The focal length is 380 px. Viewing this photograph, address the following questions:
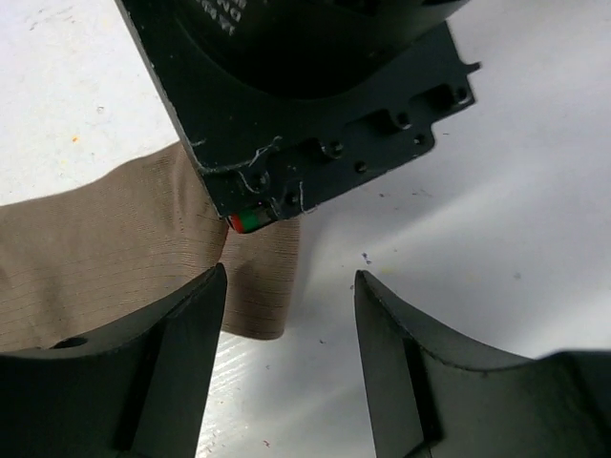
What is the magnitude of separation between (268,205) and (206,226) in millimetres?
113

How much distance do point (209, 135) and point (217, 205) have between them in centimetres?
1.5

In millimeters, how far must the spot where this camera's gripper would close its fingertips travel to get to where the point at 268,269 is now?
26

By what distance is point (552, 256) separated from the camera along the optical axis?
185 millimetres

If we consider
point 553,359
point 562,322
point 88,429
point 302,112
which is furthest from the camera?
point 562,322

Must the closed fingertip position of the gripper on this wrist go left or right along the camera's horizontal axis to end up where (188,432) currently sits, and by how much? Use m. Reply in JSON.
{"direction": "left", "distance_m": 0.027}

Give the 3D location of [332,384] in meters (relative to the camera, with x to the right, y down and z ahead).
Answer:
(0.014, 0.075, 0.183)

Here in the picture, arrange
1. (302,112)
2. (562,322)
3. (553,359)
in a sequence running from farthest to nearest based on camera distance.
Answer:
1. (562,322)
2. (302,112)
3. (553,359)

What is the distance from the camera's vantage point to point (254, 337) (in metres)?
0.17

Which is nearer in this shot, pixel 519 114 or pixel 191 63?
pixel 191 63

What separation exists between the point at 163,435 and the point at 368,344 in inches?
2.51

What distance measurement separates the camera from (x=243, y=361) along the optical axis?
187 millimetres

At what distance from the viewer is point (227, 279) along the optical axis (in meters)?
0.17

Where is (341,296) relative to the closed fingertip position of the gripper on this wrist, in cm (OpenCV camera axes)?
(2.5, 1.5, 3.9)

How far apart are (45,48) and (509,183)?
10.46 inches

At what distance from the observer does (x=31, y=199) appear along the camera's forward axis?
0.20 meters

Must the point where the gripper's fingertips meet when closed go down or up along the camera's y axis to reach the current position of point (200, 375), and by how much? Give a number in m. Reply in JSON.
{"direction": "down", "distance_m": 0.028}

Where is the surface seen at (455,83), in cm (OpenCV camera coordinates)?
(4.0, -3.9, 9.7)

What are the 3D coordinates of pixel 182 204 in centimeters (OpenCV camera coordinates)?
(-6.4, -1.4, 19.6)

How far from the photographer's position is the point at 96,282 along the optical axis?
7.66 inches

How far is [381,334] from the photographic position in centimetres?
9.9

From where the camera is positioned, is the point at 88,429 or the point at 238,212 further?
the point at 238,212

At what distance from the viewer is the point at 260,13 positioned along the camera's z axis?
0.184ft

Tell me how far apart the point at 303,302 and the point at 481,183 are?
11.0 centimetres

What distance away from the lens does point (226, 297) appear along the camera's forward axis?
0.17 meters

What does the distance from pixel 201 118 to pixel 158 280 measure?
0.14 meters

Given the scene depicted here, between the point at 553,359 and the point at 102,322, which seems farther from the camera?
the point at 102,322
